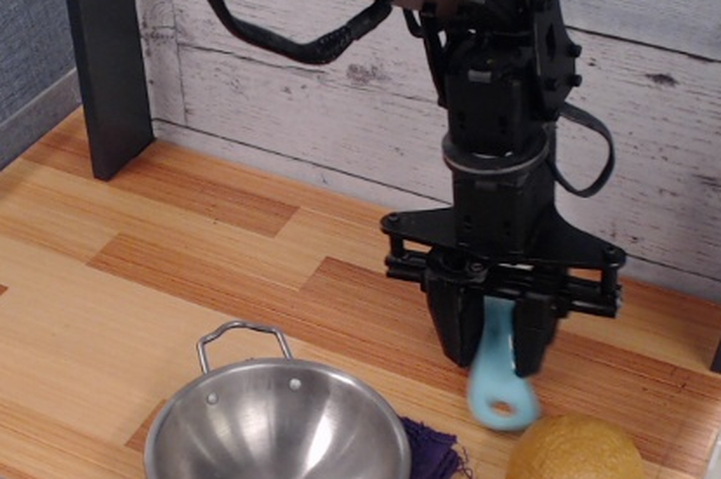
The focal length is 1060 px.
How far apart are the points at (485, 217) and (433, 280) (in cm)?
4.2
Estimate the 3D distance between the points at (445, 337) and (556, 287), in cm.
6.0
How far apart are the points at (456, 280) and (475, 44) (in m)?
0.100
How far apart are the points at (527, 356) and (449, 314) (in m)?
0.038
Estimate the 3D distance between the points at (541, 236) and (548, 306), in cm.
2.9
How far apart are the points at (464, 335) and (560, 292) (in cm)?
6.1
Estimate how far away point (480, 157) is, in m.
0.397
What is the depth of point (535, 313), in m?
0.434
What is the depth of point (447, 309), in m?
0.454
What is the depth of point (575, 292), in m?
0.430
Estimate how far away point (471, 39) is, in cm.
39.4
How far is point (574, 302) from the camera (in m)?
0.434
